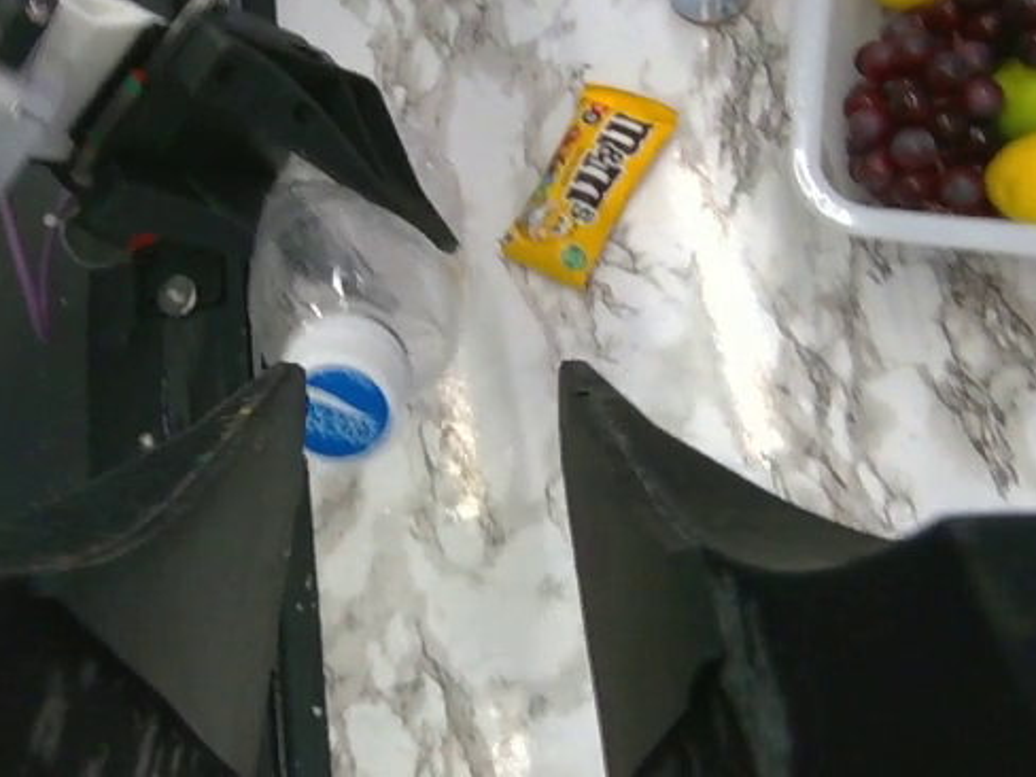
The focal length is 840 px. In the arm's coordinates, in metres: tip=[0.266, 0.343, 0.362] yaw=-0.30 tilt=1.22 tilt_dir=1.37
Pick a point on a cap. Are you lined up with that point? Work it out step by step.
Cap: pixel (349, 408)
Spot straight below the gripper: (611, 506)
Error right in the picture ≈ -0.029 m
Error up in the picture ≈ 0.003 m
Picture right, in the arm's axes = (cos(yaw), sin(yaw)) = (cos(-0.30), sin(-0.30)) = (0.955, -0.296)
Picture up, in the arm's axes = (-sin(yaw), cos(yaw)) = (0.296, 0.955)
Move = error right × picture right + error up × picture up = -0.029 × (0.955, -0.296) + 0.003 × (0.296, 0.955) = (-0.027, 0.011) m
New position = tip + move = (0.266, 0.343) + (-0.027, 0.011) = (0.239, 0.354) m
Length of the move = √((-0.027)² + 0.011²) = 0.029 m
Lined up (within 0.02 m)? 0.029 ≥ 0.02, so no
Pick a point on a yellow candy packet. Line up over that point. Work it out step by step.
Yellow candy packet: pixel (593, 183)
Spot straight below the gripper: (611, 506)
Error right in the picture ≈ 0.004 m
Error up in the picture ≈ 0.184 m
Picture right, in the arm's axes = (cos(yaw), sin(yaw)) = (cos(-0.30), sin(-0.30)) = (0.955, -0.296)
Picture up, in the arm's axes = (-sin(yaw), cos(yaw)) = (0.296, 0.955)
Move = error right × picture right + error up × picture up = 0.004 × (0.955, -0.296) + 0.184 × (0.296, 0.955) = (0.058, 0.175) m
New position = tip + move = (0.266, 0.343) + (0.058, 0.175) = (0.324, 0.518) m
Length of the move = √(0.058² + 0.175²) = 0.184 m
Lined up to begin with (within 0.02 m)? 0.184 ≥ 0.02, so no
